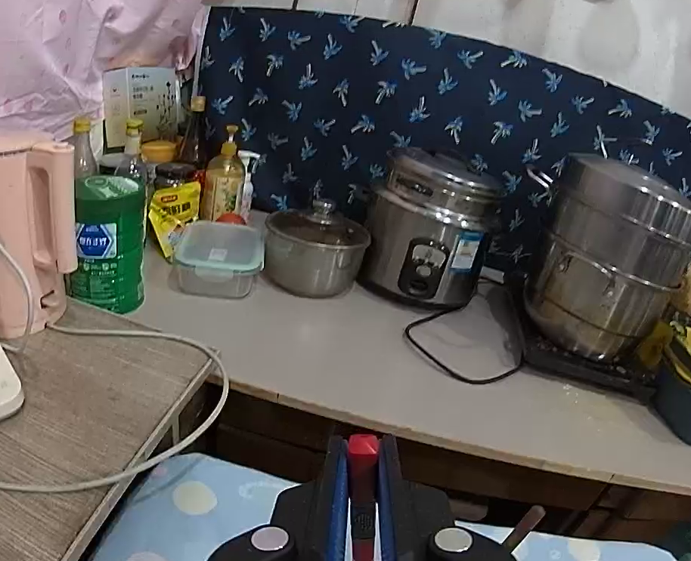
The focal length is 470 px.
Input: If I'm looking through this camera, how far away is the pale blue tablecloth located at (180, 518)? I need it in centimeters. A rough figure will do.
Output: Seen from the camera, the pale blue tablecloth located at (180, 518) lies at a depth of 40cm.
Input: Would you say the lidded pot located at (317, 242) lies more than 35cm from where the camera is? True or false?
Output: true
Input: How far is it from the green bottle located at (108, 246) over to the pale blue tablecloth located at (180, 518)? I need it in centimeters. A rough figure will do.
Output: As the crow flies, the green bottle located at (108, 246) to the pale blue tablecloth located at (180, 518) is 37cm.
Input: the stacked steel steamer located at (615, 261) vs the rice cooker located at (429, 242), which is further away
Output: In this photo, of the stacked steel steamer located at (615, 261) and the rice cooker located at (429, 242), the more distant one is the rice cooker.
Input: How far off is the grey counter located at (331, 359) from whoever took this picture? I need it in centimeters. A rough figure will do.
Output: From the viewpoint of this photo, the grey counter located at (331, 359) is 66cm away.
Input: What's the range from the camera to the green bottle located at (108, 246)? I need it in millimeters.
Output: Along the camera's viewing axis, the green bottle located at (108, 246) is 580mm out.
